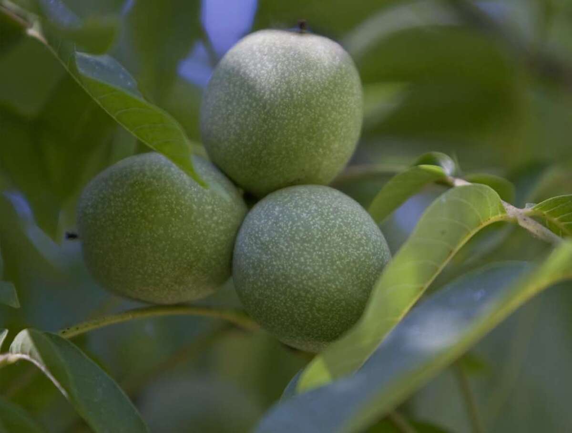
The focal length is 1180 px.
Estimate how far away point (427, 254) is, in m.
0.285
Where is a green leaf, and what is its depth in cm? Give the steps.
Position in the image: (409, 277)
Edge pixels: (301, 390), (488, 186)
Size in pixels = sqrt((488 - 301)^2 + (390 - 186)^2) = 277 px
True size: about 6.6 cm
Depth = focal length * true size / size in pixels = 1180 * 6.6 / 277 = 28.1 cm
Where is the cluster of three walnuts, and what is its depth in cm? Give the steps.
Position in the image: (265, 156)
Edge pixels: (158, 303), (357, 74)
Size in pixels = sqrt((357 - 158)^2 + (303 - 74)^2) = 303 px
True size: about 8.8 cm
Depth = focal length * true size / size in pixels = 1180 * 8.8 / 303 = 34.3 cm
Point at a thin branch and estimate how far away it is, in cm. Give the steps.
Position in the image: (161, 312)
Edge pixels: (58, 333), (255, 323)
Size in pixels = sqrt((255 - 58)^2 + (333 - 323)^2) = 197 px
True size: about 5.9 cm
Depth = focal length * true size / size in pixels = 1180 * 5.9 / 197 = 35.3 cm
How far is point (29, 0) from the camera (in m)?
0.373
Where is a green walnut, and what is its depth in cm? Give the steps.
Position in the image: (159, 229)
Edge pixels: (77, 223), (235, 235)
Size in pixels = sqrt((235 - 77)^2 + (235 - 223)^2) = 158 px
True size: about 4.6 cm
Depth = focal length * true size / size in pixels = 1180 * 4.6 / 158 = 34.4 cm
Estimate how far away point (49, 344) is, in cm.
30.4
